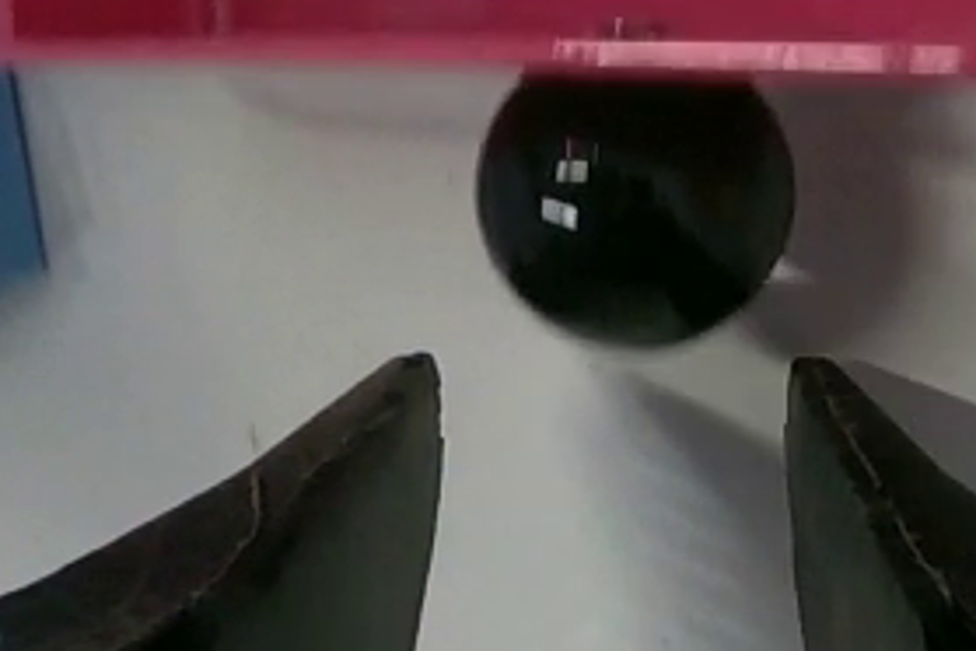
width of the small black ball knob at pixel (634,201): 3 centimetres
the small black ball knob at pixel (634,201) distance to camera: 12 centimetres
